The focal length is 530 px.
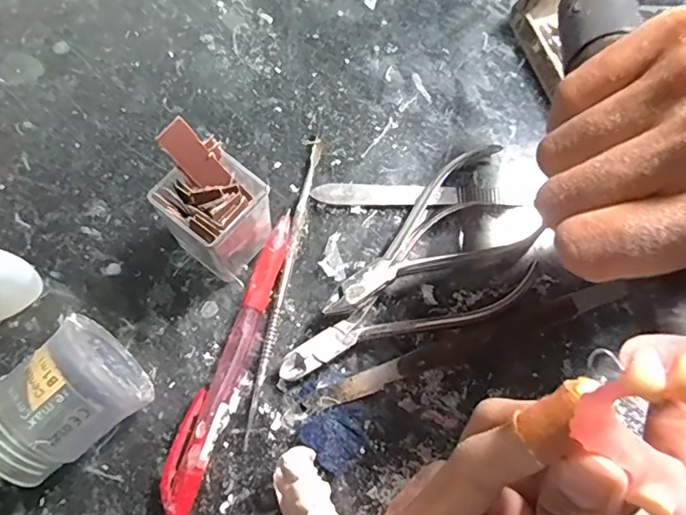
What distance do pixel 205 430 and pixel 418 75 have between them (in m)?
0.205

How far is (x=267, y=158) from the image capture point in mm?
267

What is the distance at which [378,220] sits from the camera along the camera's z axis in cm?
25.8

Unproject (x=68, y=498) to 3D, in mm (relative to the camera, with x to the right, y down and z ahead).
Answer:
(-110, 97, 213)

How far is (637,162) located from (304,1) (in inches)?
8.76

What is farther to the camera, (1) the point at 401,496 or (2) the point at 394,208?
(2) the point at 394,208

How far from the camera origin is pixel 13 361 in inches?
9.05

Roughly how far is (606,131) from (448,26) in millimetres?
174

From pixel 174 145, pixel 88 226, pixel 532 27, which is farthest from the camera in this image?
pixel 532 27

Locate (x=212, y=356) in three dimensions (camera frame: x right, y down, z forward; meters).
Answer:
(-0.057, 0.043, 0.233)

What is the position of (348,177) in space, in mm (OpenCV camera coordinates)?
(3, -39, 263)

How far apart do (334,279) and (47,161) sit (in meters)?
0.154

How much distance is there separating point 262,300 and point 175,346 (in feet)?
0.143

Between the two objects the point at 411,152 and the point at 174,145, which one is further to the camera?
the point at 411,152

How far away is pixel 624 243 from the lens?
0.142 m

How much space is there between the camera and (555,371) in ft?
0.767

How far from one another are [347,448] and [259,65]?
198mm

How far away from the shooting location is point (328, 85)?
0.925 ft

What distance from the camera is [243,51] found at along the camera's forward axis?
28.6 centimetres

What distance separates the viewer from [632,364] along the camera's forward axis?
0.355 ft

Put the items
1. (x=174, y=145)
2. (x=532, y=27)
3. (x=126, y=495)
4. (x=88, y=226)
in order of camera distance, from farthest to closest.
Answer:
(x=532, y=27)
(x=88, y=226)
(x=126, y=495)
(x=174, y=145)

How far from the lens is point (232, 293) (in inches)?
9.54

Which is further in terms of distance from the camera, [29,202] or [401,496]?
[29,202]
